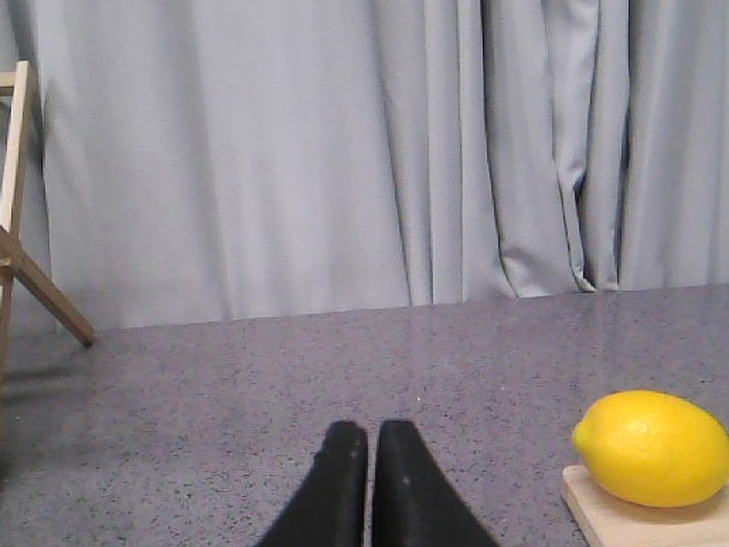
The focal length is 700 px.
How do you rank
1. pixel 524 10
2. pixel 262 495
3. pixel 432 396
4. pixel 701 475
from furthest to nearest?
pixel 524 10 > pixel 432 396 > pixel 262 495 > pixel 701 475

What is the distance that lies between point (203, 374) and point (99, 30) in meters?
0.325

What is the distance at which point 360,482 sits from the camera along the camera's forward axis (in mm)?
94

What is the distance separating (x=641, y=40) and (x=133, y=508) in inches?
24.29

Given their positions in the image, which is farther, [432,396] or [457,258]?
[457,258]

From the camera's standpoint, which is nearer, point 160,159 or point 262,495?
point 262,495

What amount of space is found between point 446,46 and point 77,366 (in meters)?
0.463

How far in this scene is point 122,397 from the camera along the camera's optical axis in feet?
1.989

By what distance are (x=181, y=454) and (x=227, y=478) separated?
0.051m

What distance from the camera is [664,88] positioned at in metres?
0.696

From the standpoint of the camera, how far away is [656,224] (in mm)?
753

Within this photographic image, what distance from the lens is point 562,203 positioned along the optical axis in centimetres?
71.8

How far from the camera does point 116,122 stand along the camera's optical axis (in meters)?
0.672

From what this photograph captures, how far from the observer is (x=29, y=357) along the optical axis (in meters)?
0.693

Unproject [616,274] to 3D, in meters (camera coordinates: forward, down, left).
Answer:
(0.772, 0.001, -0.279)

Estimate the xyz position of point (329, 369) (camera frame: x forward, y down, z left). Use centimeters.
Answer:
(63.4, 8.7, 3.2)

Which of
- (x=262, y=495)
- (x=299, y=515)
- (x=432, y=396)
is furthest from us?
(x=432, y=396)

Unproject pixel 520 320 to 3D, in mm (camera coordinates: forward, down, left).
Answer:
(709, 48, -159)

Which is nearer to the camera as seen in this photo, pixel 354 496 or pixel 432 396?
pixel 354 496

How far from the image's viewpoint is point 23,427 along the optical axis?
1.869 feet

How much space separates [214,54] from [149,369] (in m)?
0.310

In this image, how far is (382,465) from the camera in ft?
0.322

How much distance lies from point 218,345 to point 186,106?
9.28 inches
